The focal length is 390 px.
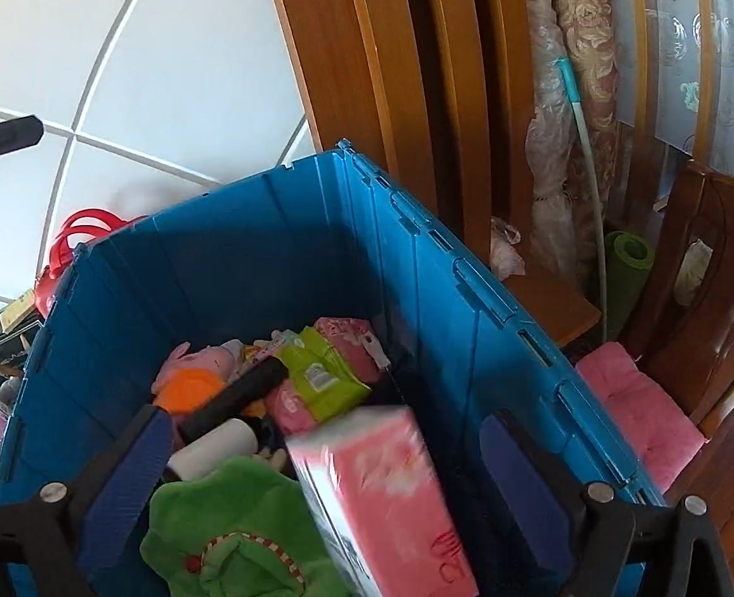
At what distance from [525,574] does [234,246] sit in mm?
519

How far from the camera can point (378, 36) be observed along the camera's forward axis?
0.54m

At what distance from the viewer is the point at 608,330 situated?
1143mm

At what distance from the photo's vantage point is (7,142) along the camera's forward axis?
12.8 centimetres

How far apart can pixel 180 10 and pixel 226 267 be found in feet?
1.61

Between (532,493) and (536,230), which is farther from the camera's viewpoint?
(536,230)

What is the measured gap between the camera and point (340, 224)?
555 mm

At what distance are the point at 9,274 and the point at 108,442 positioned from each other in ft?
2.03

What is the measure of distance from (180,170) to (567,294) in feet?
3.27

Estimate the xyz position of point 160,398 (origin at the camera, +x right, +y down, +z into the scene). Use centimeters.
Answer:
(-24.0, 11.9, 40.3)

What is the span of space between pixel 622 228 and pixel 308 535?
125.6 centimetres

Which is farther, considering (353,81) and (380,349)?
(353,81)

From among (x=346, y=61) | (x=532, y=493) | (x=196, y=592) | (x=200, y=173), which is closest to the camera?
(x=532, y=493)

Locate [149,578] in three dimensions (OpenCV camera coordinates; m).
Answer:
(-0.207, 0.282, 0.270)

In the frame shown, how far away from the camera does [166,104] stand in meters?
0.59

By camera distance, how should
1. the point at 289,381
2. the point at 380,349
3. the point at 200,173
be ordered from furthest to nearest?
1. the point at 200,173
2. the point at 380,349
3. the point at 289,381

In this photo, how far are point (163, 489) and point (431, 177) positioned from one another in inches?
27.39

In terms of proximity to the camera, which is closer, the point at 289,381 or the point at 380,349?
the point at 289,381

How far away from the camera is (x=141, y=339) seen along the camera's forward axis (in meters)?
0.49

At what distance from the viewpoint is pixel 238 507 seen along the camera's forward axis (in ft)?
0.95

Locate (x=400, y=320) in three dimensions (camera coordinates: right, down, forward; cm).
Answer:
(3.8, 2.5, 44.3)

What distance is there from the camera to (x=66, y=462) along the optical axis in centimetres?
25.2

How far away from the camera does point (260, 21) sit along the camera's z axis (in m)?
0.58
